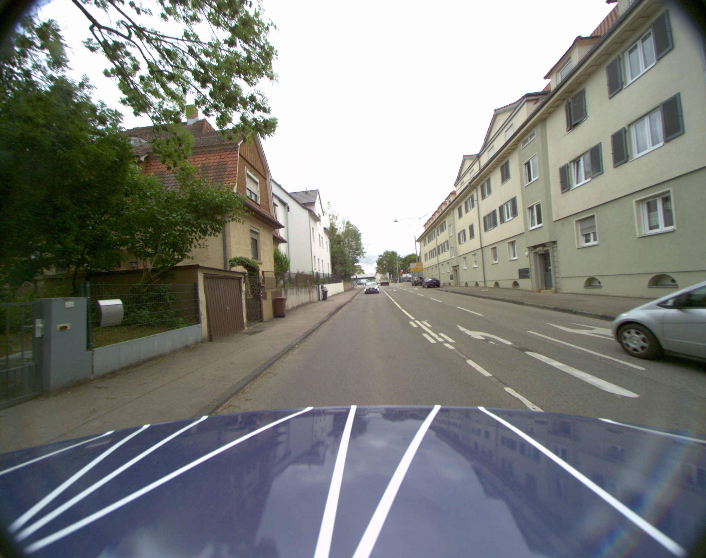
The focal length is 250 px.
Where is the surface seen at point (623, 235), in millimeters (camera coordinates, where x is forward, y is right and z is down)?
(10212, 11085, -1889)

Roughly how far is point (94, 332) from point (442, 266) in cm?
3828

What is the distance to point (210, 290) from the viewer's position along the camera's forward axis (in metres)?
7.21

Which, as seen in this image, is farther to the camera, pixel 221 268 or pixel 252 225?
pixel 252 225

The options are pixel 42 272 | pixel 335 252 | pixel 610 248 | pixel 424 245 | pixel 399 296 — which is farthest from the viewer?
pixel 424 245

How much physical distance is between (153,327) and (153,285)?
1055 millimetres

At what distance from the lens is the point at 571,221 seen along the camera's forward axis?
41.9ft

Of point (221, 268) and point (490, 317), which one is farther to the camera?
point (221, 268)

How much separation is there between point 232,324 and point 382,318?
225 inches

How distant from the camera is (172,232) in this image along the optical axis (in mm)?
6846

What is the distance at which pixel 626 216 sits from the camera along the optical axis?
10030mm

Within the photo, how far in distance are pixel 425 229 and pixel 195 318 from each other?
48456 millimetres

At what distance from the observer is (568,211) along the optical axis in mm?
12823

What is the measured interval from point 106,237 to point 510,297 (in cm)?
1758

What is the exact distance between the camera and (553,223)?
45.7 ft

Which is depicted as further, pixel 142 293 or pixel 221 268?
pixel 221 268

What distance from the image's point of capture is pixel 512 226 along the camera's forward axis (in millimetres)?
18099

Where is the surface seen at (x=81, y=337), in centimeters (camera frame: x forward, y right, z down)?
(394, -434, 88)

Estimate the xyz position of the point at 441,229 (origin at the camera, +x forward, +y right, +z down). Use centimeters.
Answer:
(3663, 1284, -772)

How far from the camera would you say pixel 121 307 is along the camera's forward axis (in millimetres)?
6453

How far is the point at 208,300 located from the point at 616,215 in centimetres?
1586

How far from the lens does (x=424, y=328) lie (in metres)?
7.99

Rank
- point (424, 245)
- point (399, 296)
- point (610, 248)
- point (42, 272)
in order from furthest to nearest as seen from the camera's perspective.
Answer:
1. point (424, 245)
2. point (399, 296)
3. point (610, 248)
4. point (42, 272)
